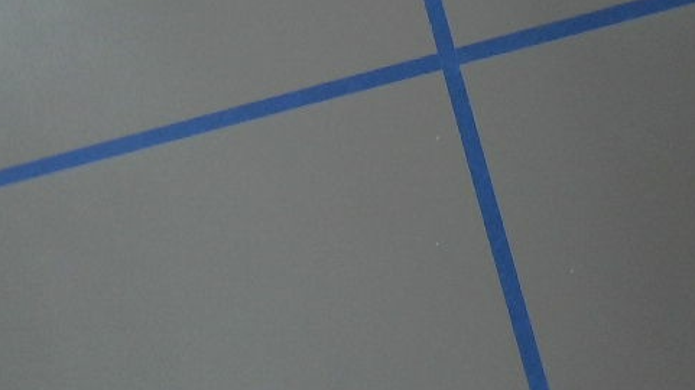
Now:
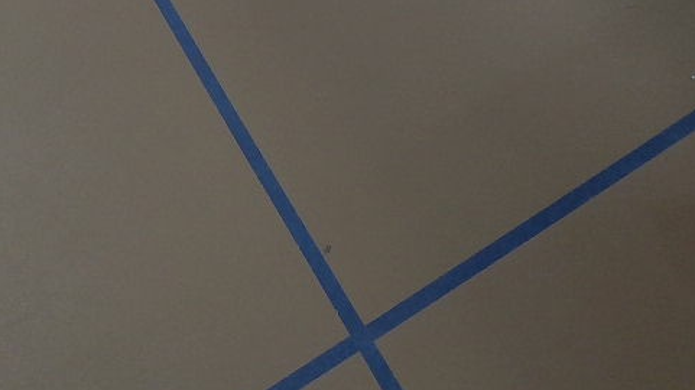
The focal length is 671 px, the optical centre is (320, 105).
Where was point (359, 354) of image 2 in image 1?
[441, 72]
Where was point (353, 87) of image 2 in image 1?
out of view
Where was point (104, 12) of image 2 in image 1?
out of view
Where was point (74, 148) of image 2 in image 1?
out of view
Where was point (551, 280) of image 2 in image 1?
[659, 59]
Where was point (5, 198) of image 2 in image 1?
out of view
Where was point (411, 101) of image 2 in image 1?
out of view
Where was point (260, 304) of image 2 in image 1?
out of view
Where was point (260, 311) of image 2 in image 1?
[354, 4]
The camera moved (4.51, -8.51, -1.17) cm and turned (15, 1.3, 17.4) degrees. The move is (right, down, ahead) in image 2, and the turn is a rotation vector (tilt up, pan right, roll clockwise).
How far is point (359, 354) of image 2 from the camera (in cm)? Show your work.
In image 1: (441, 72)
Lens distortion: small
Without the rotation = (441, 72) rotated by (-15, -1.3, -17.4) degrees = (438, 214)
Parallax in y = 214 - 354 = -140 px
Pixels from centre = 214 - 105 = 109 px
Depth = (focal length * move down - pixels from centre * move ahead) / parallax = (671 * (-8.51) - 109 * (-1.17)) / (-140) = (-5710.21 - (-127.53)) / (-140) = -5582.68 / (-140) = 39.9 cm
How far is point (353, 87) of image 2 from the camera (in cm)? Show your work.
In image 1: out of view, so can't triangulate
Depth: about 44.9 cm
